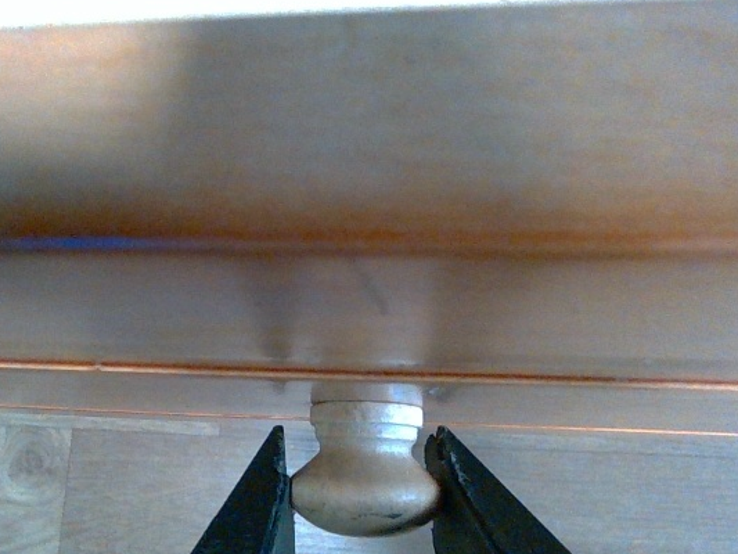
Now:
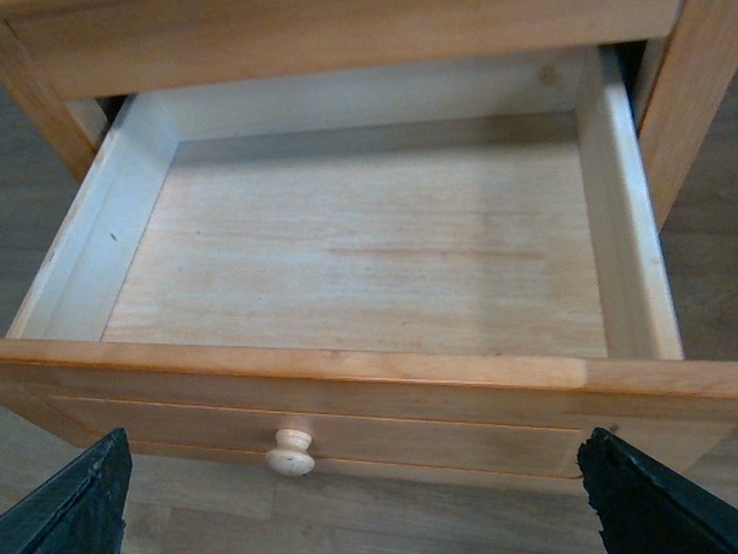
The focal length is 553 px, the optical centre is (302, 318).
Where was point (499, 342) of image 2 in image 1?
out of view
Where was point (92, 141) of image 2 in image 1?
out of view
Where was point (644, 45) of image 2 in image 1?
out of view
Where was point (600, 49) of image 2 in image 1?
out of view
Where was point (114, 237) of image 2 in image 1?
out of view
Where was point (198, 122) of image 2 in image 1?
out of view
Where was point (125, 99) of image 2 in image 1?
out of view
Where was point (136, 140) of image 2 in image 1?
out of view
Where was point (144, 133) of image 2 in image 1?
out of view
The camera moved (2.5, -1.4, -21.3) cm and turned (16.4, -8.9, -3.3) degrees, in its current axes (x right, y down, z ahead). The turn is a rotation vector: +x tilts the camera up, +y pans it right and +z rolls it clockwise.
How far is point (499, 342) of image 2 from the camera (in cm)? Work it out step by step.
In image 1: out of view, so can't triangulate
Estimated depth ≈ 32.8 cm
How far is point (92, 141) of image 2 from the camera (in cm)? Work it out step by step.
In image 1: out of view, so can't triangulate
Estimated depth ≈ 41.6 cm
